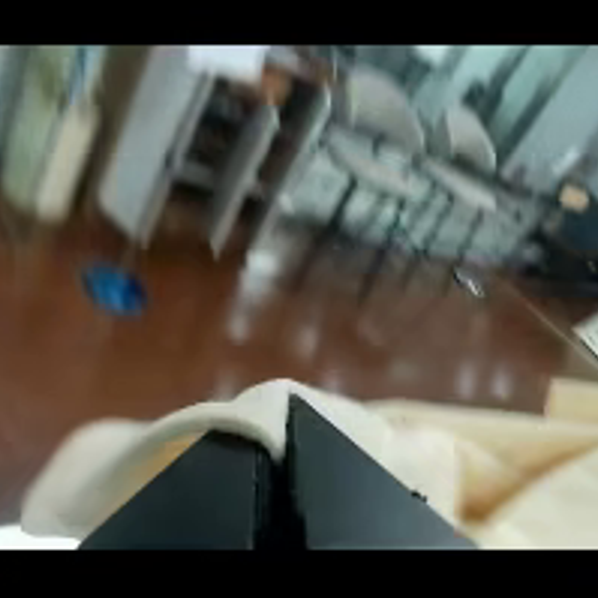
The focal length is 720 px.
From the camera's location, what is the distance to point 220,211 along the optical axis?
2.85 metres

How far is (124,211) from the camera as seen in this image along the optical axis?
8.261 feet

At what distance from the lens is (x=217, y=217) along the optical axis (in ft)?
9.36

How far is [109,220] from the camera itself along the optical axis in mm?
2562

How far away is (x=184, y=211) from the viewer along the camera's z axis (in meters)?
2.88

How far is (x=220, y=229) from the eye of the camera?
2866mm

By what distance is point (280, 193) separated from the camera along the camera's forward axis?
2.99m
